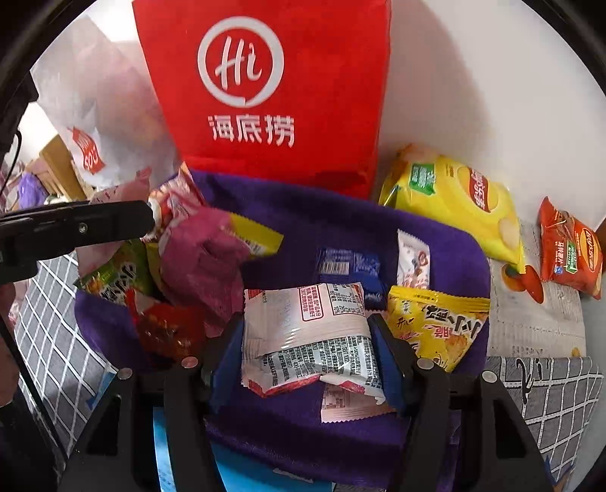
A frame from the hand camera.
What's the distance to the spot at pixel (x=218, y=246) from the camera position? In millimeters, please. It's about 149 mm away.
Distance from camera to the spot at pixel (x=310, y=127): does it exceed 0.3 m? no
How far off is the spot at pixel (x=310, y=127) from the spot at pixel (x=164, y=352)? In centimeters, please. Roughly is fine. Roughly 20 cm in a straight line.
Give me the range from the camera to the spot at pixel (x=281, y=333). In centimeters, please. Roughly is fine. The spot at pixel (x=281, y=333) sits about 10 cm away.
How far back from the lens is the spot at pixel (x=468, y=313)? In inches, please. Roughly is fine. Looks like 5 in.
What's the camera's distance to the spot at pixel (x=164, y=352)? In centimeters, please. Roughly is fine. 13 cm or so.
